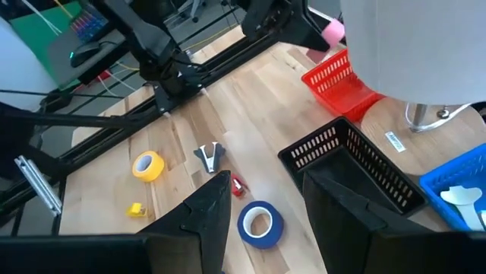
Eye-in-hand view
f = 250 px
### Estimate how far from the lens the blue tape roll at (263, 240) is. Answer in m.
0.324 meters

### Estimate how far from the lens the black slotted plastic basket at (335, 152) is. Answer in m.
0.376 meters

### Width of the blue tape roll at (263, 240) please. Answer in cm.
6.4 centimeters

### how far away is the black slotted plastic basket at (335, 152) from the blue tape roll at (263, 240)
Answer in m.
0.168 meters

